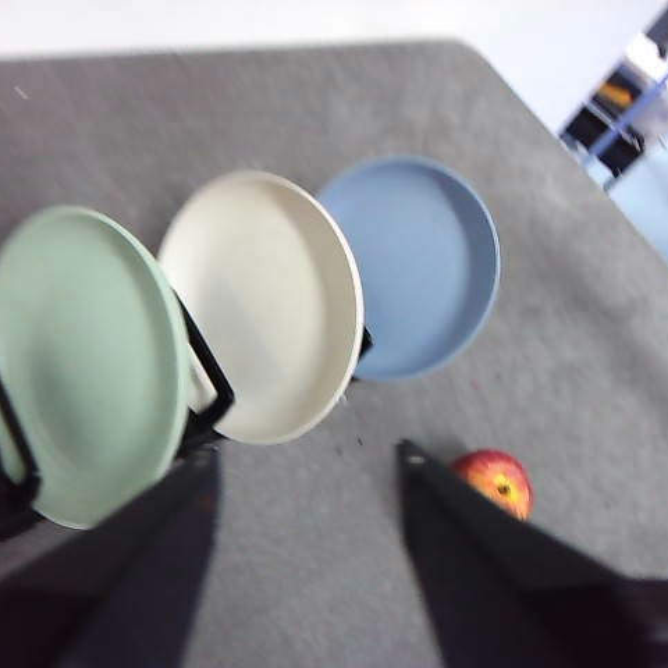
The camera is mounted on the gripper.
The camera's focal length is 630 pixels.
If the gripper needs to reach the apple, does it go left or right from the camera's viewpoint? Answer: right
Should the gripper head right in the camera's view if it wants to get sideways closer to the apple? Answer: yes
